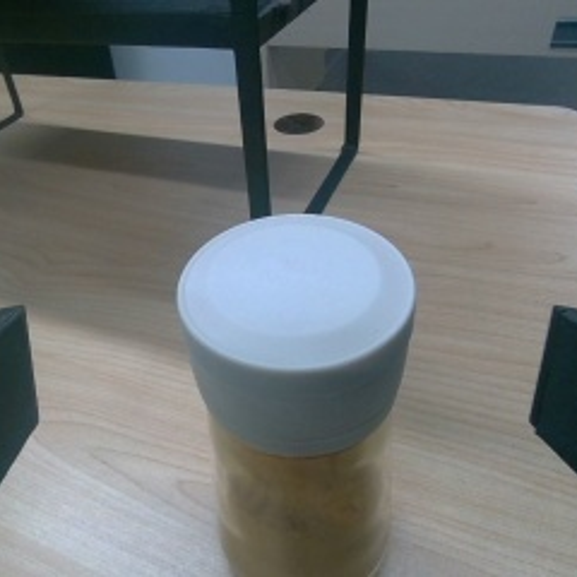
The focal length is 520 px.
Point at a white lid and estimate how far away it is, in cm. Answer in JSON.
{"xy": [296, 287], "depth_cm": 16.9}
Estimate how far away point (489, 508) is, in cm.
26.8
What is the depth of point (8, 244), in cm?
50.8
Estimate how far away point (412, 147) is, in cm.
57.3
